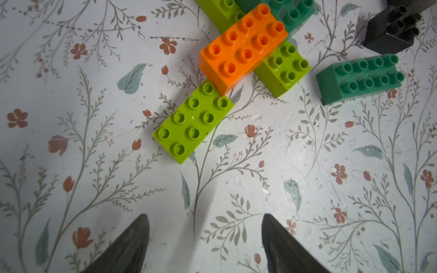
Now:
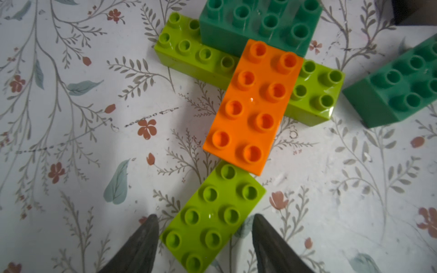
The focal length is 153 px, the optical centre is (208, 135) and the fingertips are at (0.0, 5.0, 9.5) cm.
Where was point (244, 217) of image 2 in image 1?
[217, 120]
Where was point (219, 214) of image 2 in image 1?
[200, 117]
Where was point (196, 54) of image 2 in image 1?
[222, 0]
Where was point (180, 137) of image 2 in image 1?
[193, 63]
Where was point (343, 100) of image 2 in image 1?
[314, 81]
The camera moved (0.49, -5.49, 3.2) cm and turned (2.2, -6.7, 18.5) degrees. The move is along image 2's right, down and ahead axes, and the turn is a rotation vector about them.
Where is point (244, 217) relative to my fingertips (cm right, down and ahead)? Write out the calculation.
Match in image 1: (217, 120)
Lens distortion: small
Without the rotation = (217, 120) rotated by (-2.2, 6.7, -18.5) degrees = (230, 121)
Parallax in y = 121 - 217 = -96 px
Pixels from centre = 121 - 135 = -14 px
Depth = (focal length × move down - pixels from centre × move ahead) / parallax = (153 × (-5.49) - (-14) × 3.2) / (-96) = (-839.97 - (-44.8)) / (-96) = -795.17 / (-96) = 8.3 cm
Right of the camera ≈ 2.0 cm
Down from the camera ≈ 4.2 cm
From the fingertips = (right, down, depth) - fingertips = (2.0, 4.2, 8.3) - (0.0, 5.0, 9.5) = (2.0, -0.8, -1.2) cm
If I closed now, would that point be between the fingertips? maybe
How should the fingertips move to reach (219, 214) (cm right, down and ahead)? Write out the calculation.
Match in image 1: (200, 117)
Lens distortion: small
Without the rotation = (200, 117) rotated by (-2.2, 6.7, -18.5) degrees = (213, 123)
Parallax in y = 123 - 214 = -91 px
Pixels from centre = 123 - 135 = -12 px
Depth = (focal length × move down - pixels from centre × move ahead) / parallax = (153 × (-5.49) - (-12) × 3.2) / (-91) = (-839.97 - (-38.4)) / (-91) = -801.57 / (-91) = 8.8 cm
Right of the camera ≈ 0.7 cm
Down from the camera ≈ 4.3 cm
From the fingertips = (right, down, depth) - fingertips = (0.7, 4.3, 8.8) - (0.0, 5.0, 9.5) = (0.7, -0.7, -0.7) cm
If I closed now, would that point be between the fingertips? yes
